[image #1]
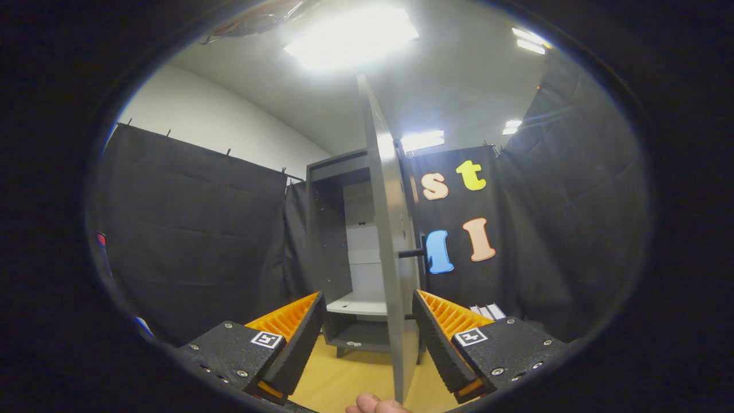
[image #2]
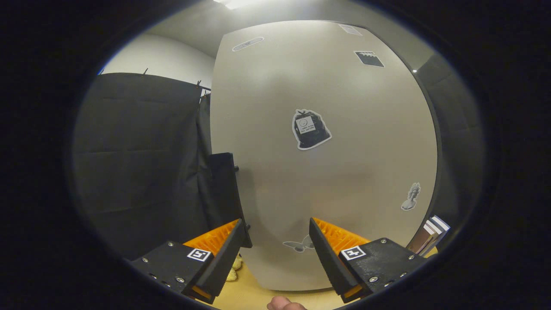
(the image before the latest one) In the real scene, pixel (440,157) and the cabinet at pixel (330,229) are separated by 104.8 cm, point to point.
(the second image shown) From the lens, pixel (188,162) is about 84.7 cm away.
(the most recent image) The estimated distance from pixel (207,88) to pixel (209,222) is 133.9 cm.
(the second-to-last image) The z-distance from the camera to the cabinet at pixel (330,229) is 73.6 cm.
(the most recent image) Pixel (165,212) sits 62.3 cm from the camera.
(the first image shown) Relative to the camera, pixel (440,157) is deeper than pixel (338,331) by 74.9 cm.
